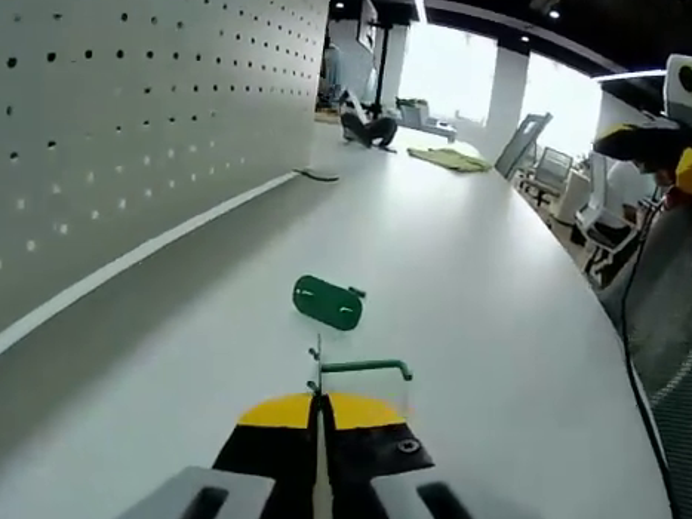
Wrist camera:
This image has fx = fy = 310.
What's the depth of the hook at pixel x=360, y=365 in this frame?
15.7 cm

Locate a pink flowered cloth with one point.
no pink flowered cloth visible

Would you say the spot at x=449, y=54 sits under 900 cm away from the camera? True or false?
true

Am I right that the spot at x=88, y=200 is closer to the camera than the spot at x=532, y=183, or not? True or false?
true

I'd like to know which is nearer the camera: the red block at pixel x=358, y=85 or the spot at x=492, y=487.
not in frame

